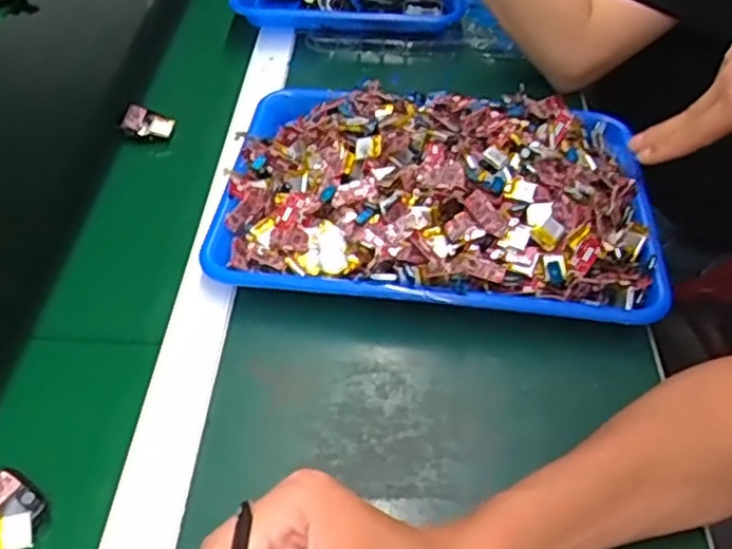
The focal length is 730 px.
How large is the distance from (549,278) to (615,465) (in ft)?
0.509

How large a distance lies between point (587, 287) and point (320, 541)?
0.890ft

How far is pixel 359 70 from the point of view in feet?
2.548

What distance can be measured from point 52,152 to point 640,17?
181.4 cm

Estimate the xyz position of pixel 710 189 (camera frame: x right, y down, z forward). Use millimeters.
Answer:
(373, -92, 793)

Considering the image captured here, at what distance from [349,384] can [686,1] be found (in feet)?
1.619

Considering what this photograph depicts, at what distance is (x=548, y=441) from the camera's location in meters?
0.453

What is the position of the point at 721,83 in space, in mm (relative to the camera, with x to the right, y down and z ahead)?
(244, -131, 502)

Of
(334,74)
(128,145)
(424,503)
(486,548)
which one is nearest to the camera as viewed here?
(486,548)

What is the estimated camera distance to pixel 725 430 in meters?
0.395

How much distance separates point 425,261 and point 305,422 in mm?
135

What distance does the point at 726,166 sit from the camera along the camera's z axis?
0.761 m

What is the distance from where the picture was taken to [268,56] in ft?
2.507

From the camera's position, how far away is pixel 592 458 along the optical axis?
37.9 cm

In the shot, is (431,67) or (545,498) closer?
(545,498)

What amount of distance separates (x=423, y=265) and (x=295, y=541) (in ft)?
0.756

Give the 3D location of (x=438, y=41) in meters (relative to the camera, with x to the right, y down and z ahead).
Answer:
(0.078, -0.248, 0.781)

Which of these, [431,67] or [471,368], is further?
[431,67]

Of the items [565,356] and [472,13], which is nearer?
[565,356]

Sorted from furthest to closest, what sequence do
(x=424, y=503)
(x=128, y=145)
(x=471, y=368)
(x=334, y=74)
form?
(x=334, y=74), (x=128, y=145), (x=471, y=368), (x=424, y=503)

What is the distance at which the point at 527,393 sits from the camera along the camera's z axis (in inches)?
18.98

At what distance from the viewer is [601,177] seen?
0.551m

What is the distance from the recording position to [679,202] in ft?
2.651
